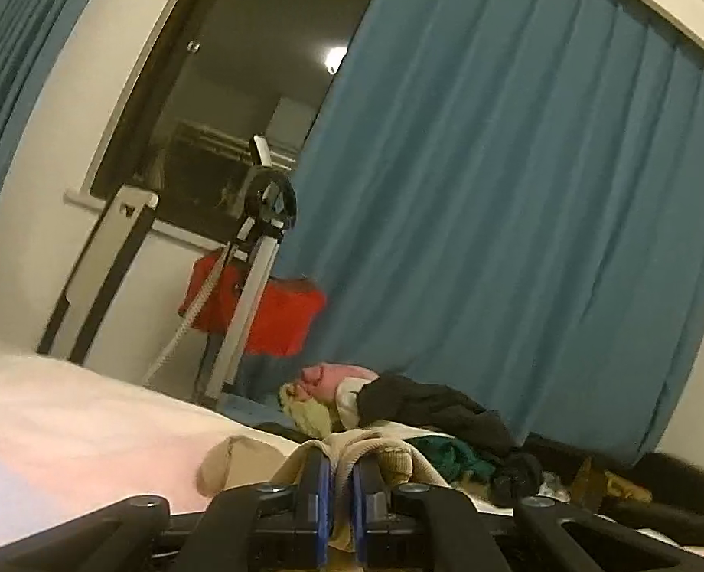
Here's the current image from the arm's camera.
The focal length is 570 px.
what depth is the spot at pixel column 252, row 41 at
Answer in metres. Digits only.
2.07

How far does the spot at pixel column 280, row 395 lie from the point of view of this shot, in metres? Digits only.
1.64

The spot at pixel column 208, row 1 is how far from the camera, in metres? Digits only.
2.00

